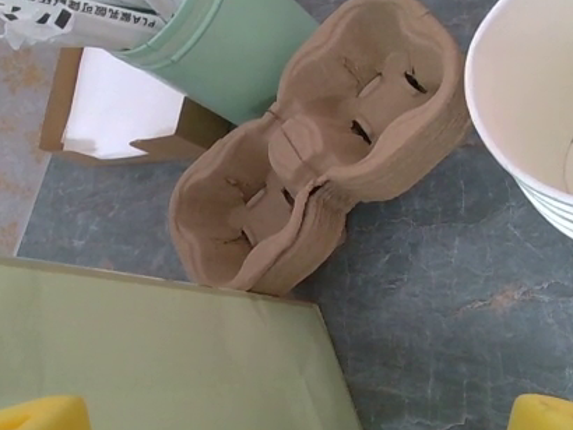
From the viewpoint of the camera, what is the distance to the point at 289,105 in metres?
0.343

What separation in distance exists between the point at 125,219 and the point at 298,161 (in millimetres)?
278

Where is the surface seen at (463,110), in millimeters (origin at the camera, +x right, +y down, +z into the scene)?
(95, -56, 292)

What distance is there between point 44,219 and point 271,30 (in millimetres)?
401

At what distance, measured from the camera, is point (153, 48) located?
1.052ft

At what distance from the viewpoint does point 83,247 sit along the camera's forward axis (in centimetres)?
57.3

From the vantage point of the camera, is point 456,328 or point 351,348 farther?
point 351,348

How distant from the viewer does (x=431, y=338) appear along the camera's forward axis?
1.113 feet

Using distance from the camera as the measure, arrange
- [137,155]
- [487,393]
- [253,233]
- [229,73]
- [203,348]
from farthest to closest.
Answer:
[137,155] → [253,233] → [229,73] → [487,393] → [203,348]

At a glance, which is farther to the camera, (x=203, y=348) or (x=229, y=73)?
(x=229, y=73)

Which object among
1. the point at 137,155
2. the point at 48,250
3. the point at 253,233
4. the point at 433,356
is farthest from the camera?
the point at 48,250

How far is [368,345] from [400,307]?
34 mm

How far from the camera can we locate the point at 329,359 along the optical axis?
0.361 m

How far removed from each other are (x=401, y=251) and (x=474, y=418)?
0.111 meters

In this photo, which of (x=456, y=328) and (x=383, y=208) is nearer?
(x=456, y=328)

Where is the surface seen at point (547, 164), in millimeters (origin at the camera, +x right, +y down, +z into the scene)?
(112, -22, 231)

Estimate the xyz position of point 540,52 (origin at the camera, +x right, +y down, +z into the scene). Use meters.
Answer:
(0.090, -0.058, 0.191)

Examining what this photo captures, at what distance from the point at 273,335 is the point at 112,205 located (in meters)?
0.304

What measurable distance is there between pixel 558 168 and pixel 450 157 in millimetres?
119

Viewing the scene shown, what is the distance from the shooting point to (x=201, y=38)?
1.075ft

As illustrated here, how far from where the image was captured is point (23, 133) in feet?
2.303

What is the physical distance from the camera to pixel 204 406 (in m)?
0.247

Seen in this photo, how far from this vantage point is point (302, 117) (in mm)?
333
